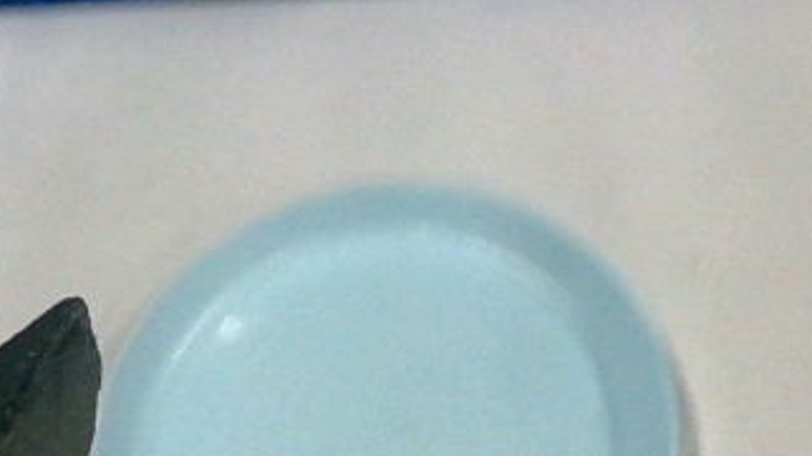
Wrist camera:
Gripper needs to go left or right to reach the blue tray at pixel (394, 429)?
Left

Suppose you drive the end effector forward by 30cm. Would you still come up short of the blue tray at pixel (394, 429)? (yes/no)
No

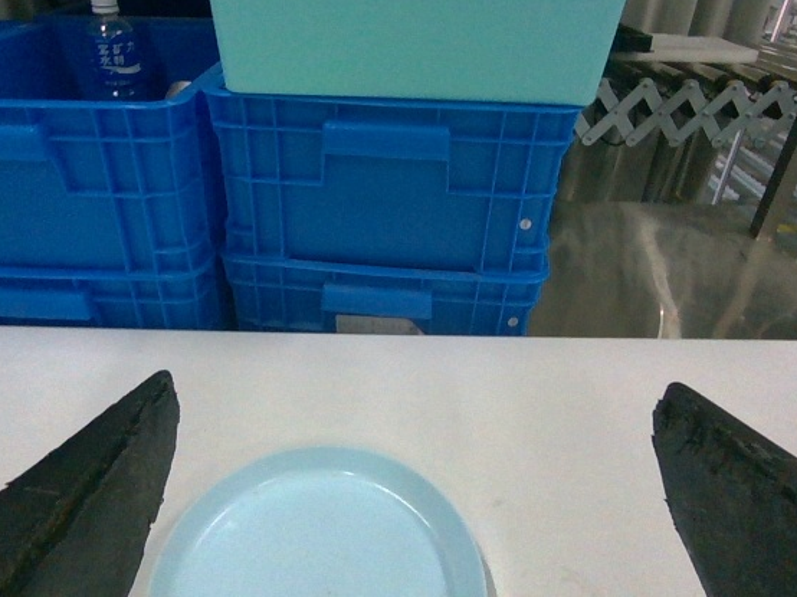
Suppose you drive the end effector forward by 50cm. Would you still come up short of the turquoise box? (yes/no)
No

